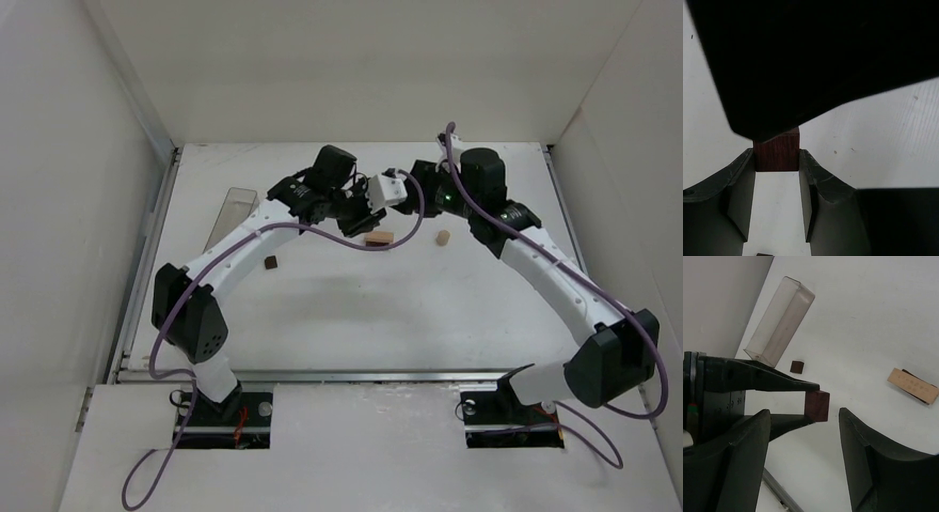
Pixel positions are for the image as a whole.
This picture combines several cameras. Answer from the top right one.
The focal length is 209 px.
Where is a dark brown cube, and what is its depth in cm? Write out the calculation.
Position in the image: (777, 153)
Edges: (753, 150), (799, 149)
Span in the image = √((799 - 753)² + (150 - 149)²) = 46 px
Actual span ≈ 3.0 cm
Distance from the camera = focal length × actual span / span in the image = 209 × 3.0 / 46 = 13.6 cm
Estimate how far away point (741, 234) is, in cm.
9.8
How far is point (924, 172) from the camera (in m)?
0.310
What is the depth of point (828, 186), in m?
0.080
